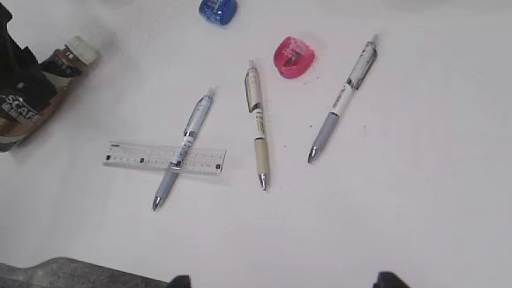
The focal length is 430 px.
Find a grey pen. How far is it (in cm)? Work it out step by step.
Pixel: (200, 110)
Endpoints: (153, 210), (211, 88)
Size in the image = sqrt((211 - 153)**2 + (210 - 88)**2) = 135 px
Real size ~ 15.0 cm
Distance from the camera = focal length * real size / size in the image = 430 * 15.0 / 135 = 47.8 cm
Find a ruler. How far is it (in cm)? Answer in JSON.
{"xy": [122, 155], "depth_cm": 50.2}
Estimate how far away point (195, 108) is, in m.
0.48
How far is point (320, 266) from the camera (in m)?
0.41
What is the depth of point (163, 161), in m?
0.48
